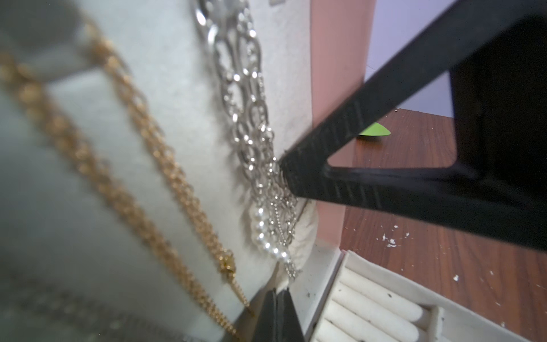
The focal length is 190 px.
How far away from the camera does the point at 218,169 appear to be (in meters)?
0.064

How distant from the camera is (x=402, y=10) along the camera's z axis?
1.338 ft

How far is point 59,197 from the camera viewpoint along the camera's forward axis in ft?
0.124

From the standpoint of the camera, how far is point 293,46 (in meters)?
0.073

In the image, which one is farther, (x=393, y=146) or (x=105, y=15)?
(x=393, y=146)

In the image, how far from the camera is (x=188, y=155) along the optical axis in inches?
2.10

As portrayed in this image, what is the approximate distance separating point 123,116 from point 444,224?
88mm

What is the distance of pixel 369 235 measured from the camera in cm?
23.7

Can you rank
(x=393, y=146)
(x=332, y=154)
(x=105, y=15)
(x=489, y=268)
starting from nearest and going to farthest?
(x=105, y=15) → (x=332, y=154) → (x=489, y=268) → (x=393, y=146)

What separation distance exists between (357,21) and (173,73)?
67 mm

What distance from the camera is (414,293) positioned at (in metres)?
0.152

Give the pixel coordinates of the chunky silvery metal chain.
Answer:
(251, 118)

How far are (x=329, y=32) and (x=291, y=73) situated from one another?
20 millimetres

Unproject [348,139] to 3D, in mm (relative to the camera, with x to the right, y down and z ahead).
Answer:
(26, -14, 66)

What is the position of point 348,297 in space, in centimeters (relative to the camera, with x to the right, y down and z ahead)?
(6.1, 8.7, 15.7)

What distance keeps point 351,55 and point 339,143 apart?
0.036 metres

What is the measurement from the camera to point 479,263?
0.682 ft

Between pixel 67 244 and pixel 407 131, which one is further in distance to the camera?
pixel 407 131
